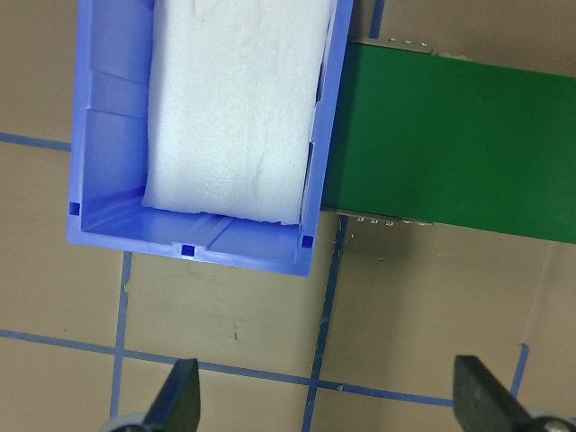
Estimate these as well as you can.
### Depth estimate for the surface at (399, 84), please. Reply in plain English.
37.4 cm, roughly.

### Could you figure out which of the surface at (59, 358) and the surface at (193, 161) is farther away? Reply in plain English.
My answer is the surface at (59, 358).

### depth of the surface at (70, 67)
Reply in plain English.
Roughly 44.9 cm from the viewpoint.

